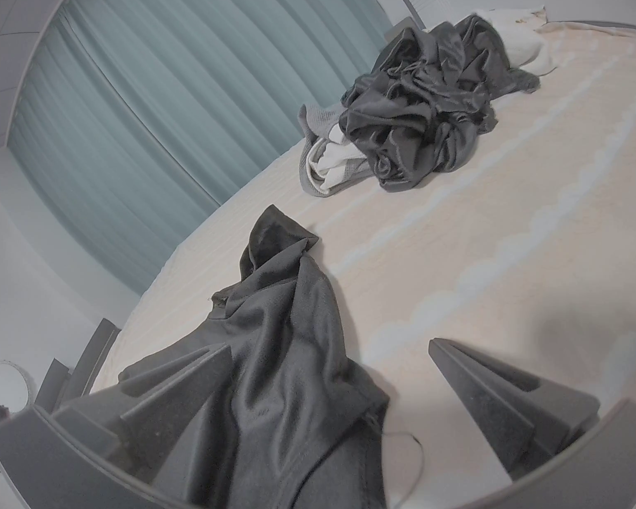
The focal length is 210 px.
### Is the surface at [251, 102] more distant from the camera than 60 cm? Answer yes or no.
Yes

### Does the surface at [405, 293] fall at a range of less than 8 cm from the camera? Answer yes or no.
No

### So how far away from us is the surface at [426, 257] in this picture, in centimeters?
About 12.8 cm from the camera.

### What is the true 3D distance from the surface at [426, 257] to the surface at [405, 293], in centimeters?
approx 2.8 cm

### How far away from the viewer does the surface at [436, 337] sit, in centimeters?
It's 9.2 cm away.

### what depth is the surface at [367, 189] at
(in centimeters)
Maybe 23.3 cm.

